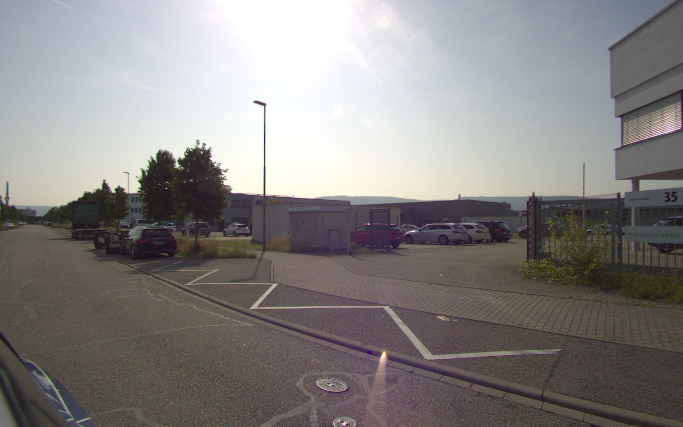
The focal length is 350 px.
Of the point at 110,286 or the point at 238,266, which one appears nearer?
the point at 110,286

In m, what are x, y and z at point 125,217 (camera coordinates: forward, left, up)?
(35.58, 21.15, -0.52)

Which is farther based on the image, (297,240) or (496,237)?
(496,237)

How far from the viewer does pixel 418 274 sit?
1031 centimetres

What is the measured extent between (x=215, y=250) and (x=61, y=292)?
8.13 m

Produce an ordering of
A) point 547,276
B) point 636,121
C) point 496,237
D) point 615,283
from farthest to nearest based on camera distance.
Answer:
1. point 496,237
2. point 636,121
3. point 547,276
4. point 615,283

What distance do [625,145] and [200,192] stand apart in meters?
20.8

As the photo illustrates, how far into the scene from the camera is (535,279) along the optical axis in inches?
351

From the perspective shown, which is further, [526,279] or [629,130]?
[629,130]

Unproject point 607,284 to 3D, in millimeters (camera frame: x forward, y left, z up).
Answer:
(7816, -5973, -1552)

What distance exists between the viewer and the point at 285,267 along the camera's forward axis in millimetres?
12782

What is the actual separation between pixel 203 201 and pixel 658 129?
69.5 ft

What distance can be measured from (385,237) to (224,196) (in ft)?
28.4

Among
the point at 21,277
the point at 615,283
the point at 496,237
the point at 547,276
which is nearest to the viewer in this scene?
the point at 615,283

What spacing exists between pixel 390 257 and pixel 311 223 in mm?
4956

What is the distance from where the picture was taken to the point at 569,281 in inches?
324

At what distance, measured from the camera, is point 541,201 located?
10.6m

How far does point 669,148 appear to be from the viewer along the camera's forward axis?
47.9ft

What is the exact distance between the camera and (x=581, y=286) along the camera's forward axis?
309 inches

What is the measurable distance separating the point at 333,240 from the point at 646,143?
583 inches

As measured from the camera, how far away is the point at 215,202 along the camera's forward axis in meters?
18.4

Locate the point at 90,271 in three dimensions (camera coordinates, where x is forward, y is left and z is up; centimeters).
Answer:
(1281, 885, -208)

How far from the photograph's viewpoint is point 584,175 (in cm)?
3309
